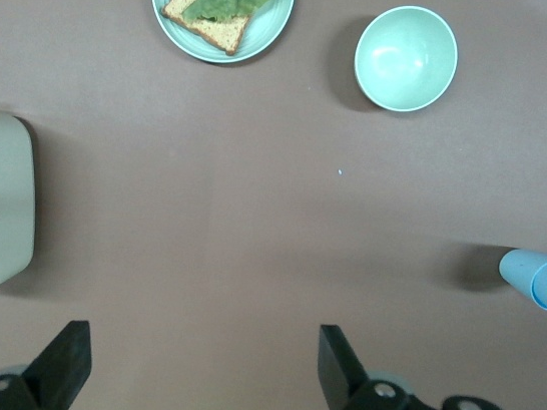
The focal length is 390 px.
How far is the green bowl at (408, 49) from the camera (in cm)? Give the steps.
Physical span ≈ 13.5 cm
Edge pixels: (406, 6), (406, 110)
Span in pixels = 110 - 6 = 104 px
Distance from the camera = focal length · physical span / span in pixels = 390 · 13.5 / 104 = 50.6 cm
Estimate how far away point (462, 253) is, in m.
0.605
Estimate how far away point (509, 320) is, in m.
0.620
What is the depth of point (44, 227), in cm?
61.4
